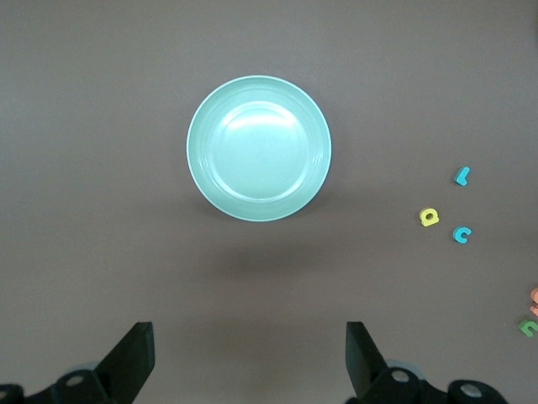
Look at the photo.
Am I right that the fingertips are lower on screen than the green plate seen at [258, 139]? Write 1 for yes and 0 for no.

1

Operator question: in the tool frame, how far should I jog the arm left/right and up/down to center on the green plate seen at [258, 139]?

left: 9 millimeters, then up: 130 millimeters

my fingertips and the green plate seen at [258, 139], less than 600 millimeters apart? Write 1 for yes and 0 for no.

1

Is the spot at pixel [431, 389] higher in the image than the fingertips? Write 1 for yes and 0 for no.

0

